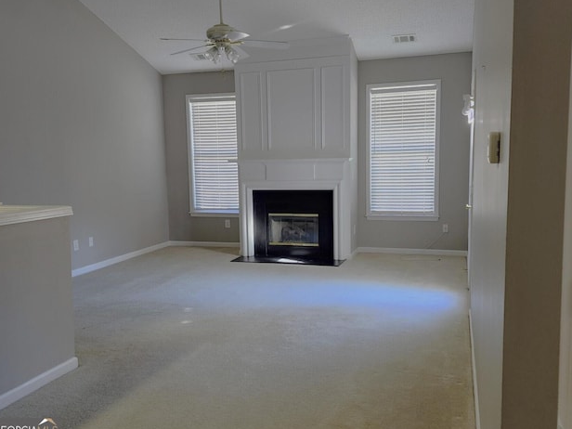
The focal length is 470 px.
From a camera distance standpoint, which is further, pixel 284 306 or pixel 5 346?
pixel 284 306

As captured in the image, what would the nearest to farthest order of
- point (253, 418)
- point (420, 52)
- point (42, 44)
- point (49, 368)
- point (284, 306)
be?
point (253, 418) → point (49, 368) → point (284, 306) → point (42, 44) → point (420, 52)

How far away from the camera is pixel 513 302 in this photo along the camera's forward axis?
1.17 metres

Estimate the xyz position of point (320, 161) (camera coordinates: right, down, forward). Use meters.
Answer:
(0.45, -0.70, 6.15)

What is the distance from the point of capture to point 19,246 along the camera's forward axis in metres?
2.60

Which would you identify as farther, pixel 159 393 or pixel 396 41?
pixel 396 41

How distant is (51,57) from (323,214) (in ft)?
12.2

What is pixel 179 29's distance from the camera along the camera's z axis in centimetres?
600

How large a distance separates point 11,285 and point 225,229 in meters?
4.93

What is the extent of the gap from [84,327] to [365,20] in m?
4.41

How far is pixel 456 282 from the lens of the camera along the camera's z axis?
16.2 ft

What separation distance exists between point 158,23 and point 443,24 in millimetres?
3454

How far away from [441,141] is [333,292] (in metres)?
2.96

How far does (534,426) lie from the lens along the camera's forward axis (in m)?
1.18

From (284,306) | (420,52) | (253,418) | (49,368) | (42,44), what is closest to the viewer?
(253,418)

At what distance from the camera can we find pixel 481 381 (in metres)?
2.05

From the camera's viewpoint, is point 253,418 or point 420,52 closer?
point 253,418

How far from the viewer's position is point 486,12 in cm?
223

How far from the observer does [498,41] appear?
5.05ft

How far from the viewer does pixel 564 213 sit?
1119 millimetres

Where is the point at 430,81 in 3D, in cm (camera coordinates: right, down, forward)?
(194, -179, 633)

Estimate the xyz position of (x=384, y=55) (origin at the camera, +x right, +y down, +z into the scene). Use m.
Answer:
(1.34, -2.16, 6.39)

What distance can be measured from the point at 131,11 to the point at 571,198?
5.78m
